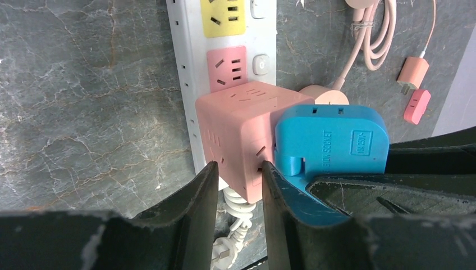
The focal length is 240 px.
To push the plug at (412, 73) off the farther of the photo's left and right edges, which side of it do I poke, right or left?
Right.
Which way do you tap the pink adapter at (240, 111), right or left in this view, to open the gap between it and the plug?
Left.
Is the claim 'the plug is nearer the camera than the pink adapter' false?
Yes.
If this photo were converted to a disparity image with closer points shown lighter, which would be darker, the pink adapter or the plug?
The plug.
